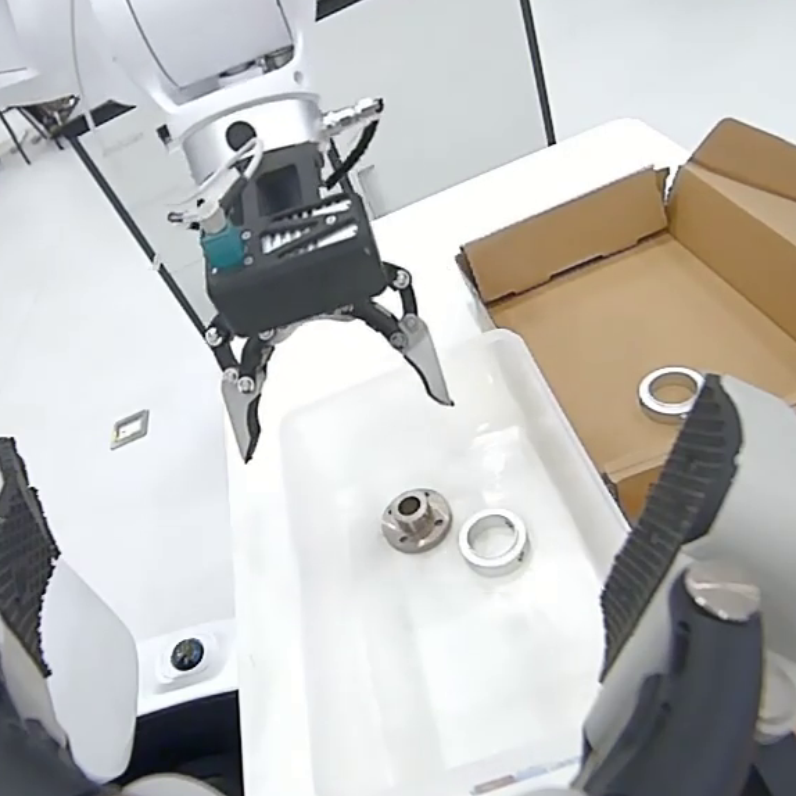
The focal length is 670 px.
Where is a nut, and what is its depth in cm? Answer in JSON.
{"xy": [418, 519], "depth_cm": 50.6}
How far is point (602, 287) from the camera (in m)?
0.640
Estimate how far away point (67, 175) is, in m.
4.084
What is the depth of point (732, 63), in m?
2.199
